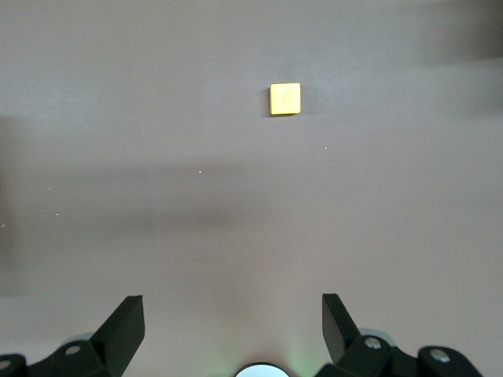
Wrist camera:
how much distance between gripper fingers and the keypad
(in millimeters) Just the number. Not in this picture.
Point to a yellow block, then give the depth in millimeters. (286, 99), 522 millimetres
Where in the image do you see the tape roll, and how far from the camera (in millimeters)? Not in the image.
